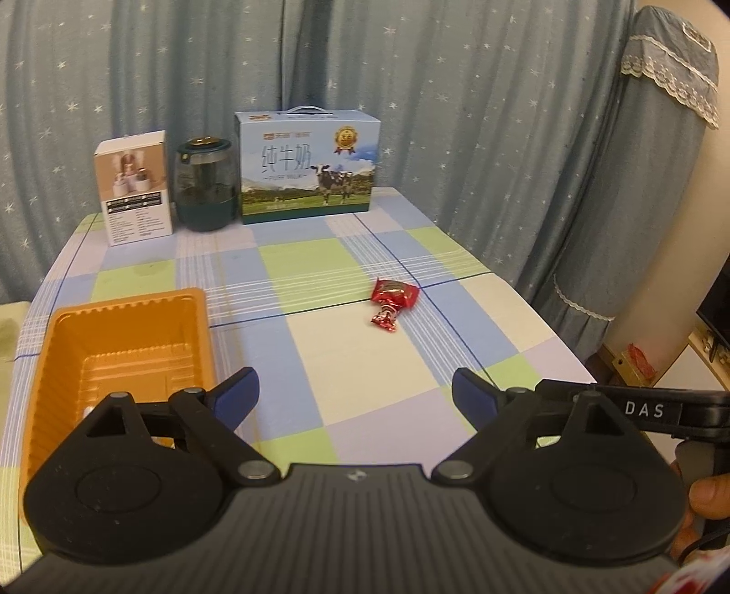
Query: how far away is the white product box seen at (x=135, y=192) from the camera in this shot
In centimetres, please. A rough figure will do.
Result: 49cm
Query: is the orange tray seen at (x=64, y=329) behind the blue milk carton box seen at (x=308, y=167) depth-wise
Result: no
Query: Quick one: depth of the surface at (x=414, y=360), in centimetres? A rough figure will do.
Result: 42cm
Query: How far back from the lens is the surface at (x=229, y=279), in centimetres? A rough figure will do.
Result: 49cm
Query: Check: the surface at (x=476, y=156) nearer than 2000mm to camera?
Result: yes
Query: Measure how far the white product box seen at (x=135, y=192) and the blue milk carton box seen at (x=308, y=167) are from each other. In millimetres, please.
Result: 330mm
